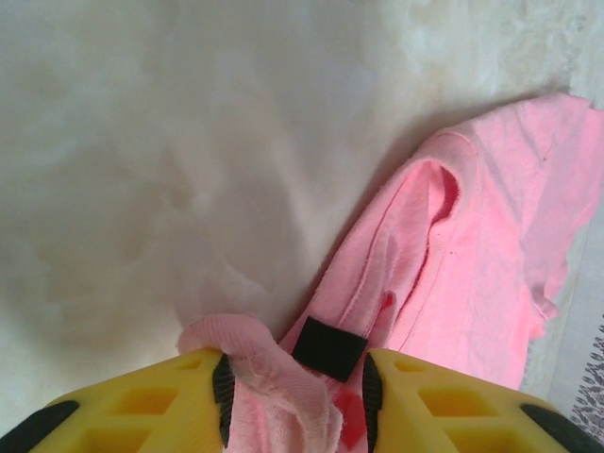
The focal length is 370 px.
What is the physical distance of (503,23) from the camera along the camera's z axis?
0.536 feet

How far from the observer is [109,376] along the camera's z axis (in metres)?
0.095

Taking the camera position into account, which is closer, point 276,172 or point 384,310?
point 276,172

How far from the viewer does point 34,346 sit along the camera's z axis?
81 mm

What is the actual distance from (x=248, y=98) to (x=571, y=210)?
327mm

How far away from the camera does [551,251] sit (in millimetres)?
313

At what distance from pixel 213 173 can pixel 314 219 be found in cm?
4.1

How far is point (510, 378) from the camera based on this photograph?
0.350 metres

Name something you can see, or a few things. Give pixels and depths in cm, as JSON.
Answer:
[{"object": "pink t-shirt", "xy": [491, 245], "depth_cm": 22.0}]

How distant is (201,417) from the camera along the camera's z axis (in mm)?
67

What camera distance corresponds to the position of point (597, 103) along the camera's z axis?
285 millimetres

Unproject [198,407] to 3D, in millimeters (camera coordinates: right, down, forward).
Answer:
(-17, 32, 66)

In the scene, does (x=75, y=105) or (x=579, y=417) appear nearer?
(x=75, y=105)

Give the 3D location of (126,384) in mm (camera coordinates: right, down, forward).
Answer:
(-33, 30, 71)

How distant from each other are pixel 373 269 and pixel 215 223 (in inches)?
2.57

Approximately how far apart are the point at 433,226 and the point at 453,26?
78 millimetres

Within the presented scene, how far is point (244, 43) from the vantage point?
90 mm

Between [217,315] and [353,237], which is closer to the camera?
[217,315]
